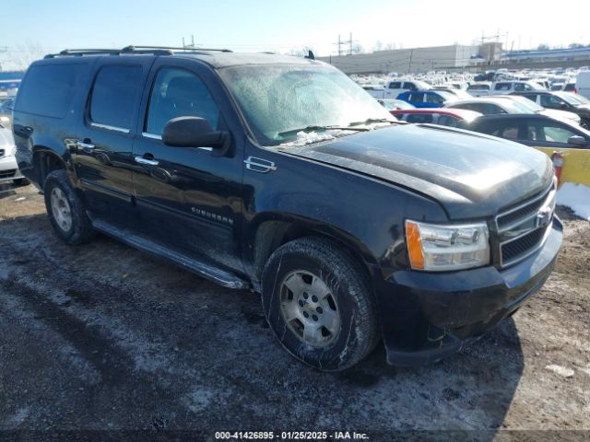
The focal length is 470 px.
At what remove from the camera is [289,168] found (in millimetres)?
2898

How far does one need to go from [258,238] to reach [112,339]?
135cm

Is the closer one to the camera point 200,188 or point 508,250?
point 508,250

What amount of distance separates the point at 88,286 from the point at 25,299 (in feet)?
1.68

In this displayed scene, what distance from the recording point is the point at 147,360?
319 cm

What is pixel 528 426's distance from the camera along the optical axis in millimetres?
2531

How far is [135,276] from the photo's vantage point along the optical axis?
4.54m

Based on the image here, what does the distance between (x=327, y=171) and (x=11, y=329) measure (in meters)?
2.79

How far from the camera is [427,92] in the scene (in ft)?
63.9

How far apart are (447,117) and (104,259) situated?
7374 mm

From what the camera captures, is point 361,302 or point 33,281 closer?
point 361,302

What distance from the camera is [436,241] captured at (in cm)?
241

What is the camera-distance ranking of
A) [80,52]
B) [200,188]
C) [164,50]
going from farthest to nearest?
[80,52]
[164,50]
[200,188]

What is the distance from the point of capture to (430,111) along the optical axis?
33.2ft

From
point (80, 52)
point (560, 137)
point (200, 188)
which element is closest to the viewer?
point (200, 188)

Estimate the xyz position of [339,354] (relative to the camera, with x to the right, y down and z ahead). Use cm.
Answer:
(27, 81, 283)

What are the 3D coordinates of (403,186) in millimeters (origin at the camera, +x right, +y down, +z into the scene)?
(583, -186, 2521)

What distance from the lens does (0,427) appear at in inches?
102

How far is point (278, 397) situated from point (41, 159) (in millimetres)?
4267

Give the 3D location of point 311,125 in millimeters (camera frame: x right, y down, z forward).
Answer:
(119, -705, 3461)

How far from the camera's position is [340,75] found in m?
4.30

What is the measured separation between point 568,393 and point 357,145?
1.97 metres
